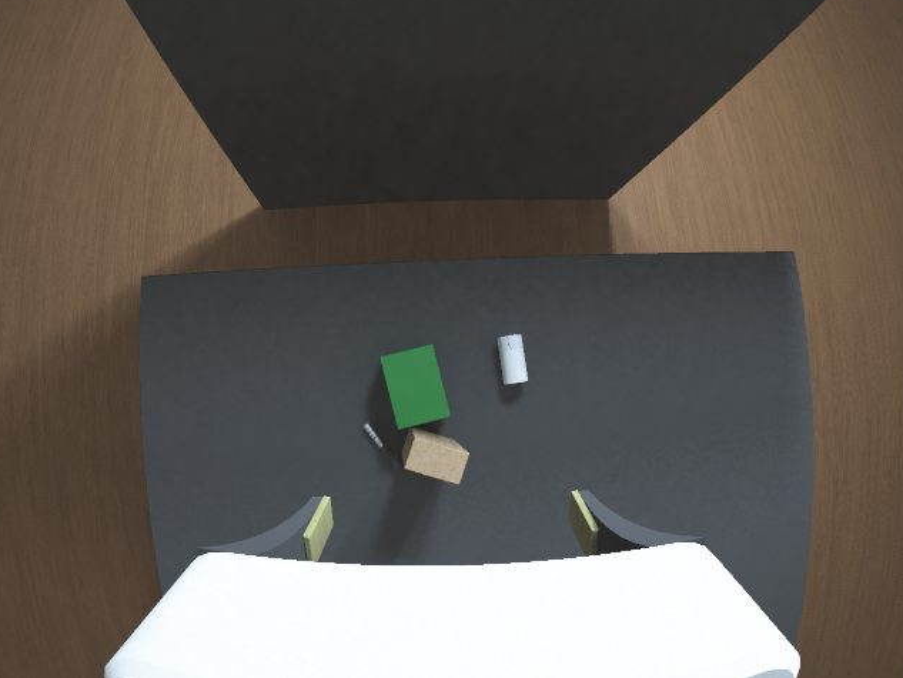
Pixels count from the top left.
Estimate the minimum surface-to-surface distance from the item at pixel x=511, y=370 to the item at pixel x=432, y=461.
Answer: 7.8 centimeters
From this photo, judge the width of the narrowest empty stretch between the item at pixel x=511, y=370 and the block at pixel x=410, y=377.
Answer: 6.7 centimeters
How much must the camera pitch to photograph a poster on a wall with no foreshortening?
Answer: 81°
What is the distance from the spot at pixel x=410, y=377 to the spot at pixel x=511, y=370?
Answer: 10.9 centimeters
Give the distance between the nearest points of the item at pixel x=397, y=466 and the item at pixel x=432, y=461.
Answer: 0.7 centimeters
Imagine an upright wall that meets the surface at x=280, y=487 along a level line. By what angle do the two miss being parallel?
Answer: 90°
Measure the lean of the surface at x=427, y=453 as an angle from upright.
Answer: 90°
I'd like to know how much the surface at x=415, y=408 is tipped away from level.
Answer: 0°
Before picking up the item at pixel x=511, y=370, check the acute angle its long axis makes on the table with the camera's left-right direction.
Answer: 82°
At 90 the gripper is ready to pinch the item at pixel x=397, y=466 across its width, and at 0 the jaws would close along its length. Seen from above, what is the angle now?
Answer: 54°
